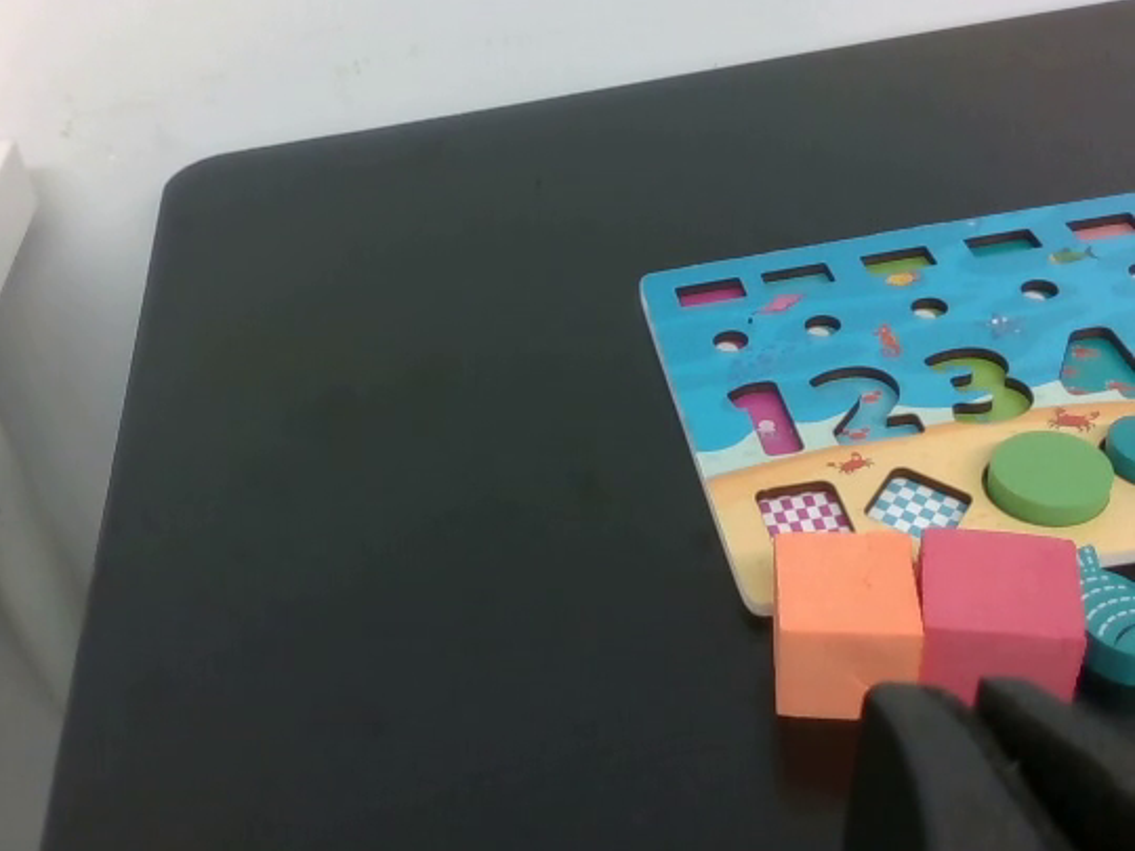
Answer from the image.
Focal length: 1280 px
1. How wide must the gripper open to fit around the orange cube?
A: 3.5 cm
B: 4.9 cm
A: 3.5 cm
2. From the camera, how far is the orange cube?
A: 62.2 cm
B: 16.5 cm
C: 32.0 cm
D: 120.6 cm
C: 32.0 cm
